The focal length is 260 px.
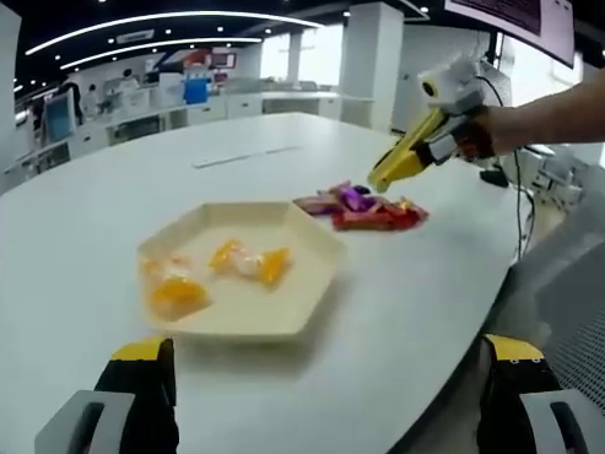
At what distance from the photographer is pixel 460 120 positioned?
0.837 feet

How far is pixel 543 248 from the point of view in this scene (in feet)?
0.768

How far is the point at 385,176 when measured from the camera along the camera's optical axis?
0.985 ft

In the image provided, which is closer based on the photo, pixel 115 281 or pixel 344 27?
pixel 115 281

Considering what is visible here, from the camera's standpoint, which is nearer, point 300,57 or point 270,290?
point 270,290

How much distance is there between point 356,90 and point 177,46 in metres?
5.037

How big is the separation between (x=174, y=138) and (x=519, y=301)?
1044mm

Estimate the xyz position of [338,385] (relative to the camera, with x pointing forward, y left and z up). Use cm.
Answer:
(16.1, -2.3, -11.5)

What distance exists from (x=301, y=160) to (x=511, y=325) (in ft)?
1.731

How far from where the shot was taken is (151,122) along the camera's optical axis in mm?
2664

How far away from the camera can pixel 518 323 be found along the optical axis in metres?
0.189

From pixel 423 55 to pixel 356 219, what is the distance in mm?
5260

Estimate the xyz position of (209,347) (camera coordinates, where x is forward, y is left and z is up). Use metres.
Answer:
(0.184, 0.077, -0.096)

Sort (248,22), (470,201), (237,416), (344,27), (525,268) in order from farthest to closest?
(248,22), (344,27), (470,201), (525,268), (237,416)

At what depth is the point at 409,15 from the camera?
3429mm

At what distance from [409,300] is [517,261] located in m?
0.217

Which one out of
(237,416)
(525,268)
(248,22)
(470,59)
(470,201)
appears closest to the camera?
(237,416)

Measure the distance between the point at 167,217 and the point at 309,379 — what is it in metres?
0.309

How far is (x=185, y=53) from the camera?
209.04 inches

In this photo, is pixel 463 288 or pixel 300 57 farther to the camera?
pixel 300 57

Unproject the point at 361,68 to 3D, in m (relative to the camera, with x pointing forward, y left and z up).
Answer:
(3.797, -0.956, 2.753)

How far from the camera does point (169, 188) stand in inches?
17.64

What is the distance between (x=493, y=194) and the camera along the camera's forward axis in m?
0.497
